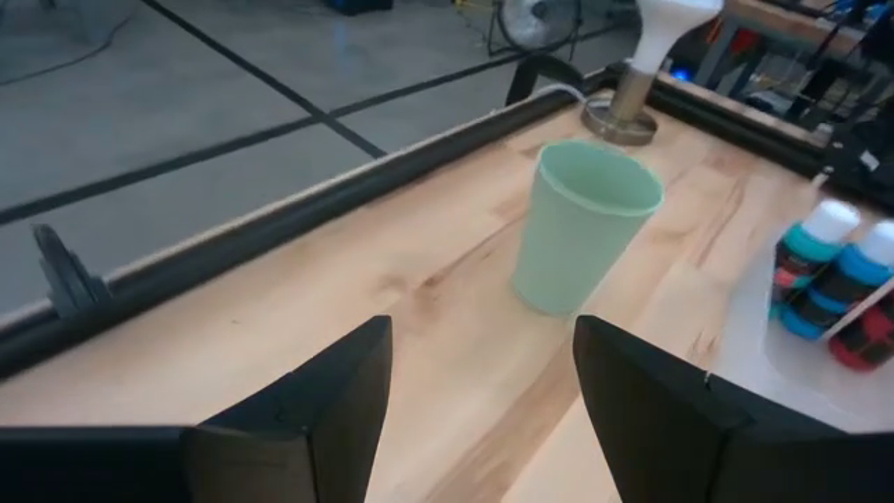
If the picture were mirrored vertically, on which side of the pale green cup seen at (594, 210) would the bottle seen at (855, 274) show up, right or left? Right
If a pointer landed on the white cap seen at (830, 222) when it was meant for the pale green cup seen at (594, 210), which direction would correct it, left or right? Left
